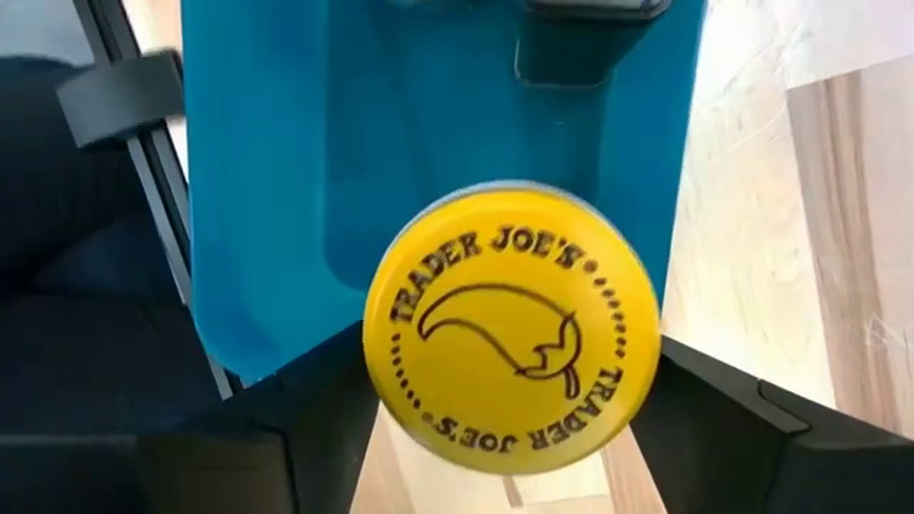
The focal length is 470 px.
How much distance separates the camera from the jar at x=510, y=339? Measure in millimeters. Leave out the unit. 73
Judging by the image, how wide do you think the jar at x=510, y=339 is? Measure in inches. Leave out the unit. 1.9
